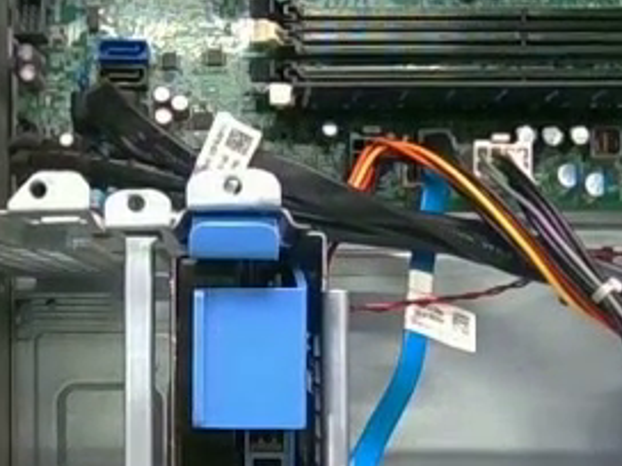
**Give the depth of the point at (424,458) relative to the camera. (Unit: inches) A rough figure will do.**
13

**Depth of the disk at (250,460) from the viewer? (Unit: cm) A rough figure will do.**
17

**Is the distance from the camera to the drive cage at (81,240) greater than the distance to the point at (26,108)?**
nope

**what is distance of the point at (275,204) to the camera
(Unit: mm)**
169

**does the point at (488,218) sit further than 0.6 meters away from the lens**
nope

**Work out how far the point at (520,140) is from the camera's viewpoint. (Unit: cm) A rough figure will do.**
31

